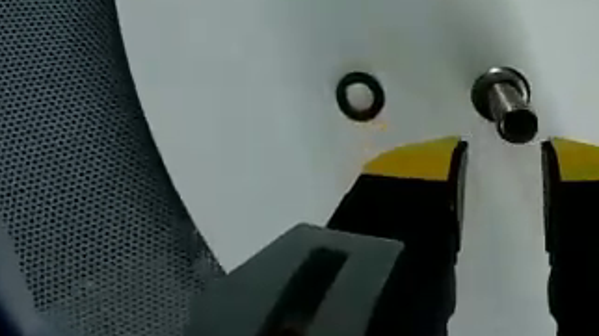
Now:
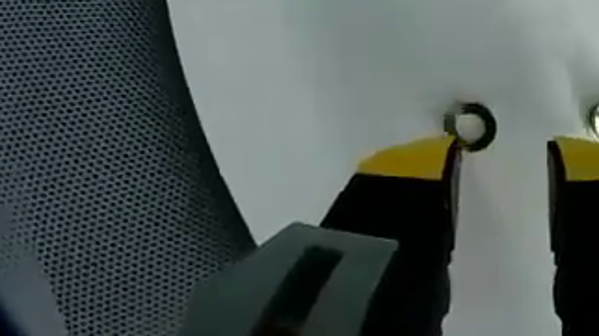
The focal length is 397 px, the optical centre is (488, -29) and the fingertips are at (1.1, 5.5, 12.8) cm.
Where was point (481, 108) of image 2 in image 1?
[368, 78]
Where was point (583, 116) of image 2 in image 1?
[471, 90]
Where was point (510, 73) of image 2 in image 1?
[407, 47]
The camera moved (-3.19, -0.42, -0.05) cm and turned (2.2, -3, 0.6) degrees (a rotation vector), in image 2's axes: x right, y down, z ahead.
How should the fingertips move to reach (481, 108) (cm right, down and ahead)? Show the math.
Same point in image 1: (368, 78)
Lens distortion: too large to triangulate
Estimated depth ≈ 13.7 cm
Right of the camera ≈ -0.3 cm
Down from the camera ≈ 5.0 cm
Offset = (right, down, depth) - fingertips = (-0.3, 5.0, 13.7) - (1.1, 5.5, 12.8) = (-1.4, -0.5, 0.9) cm
Between the fingers? maybe
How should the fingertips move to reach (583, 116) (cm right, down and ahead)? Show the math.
Same point in image 1: (471, 90)
Lens distortion: too large to triangulate
Estimated depth ≈ 13.7 cm
Right of the camera ≈ 3.5 cm
Down from the camera ≈ 5.4 cm
Offset = (right, down, depth) - fingertips = (3.5, 5.4, 13.7) - (1.1, 5.5, 12.8) = (2.4, -0.1, 0.9) cm
Between the fingers? maybe
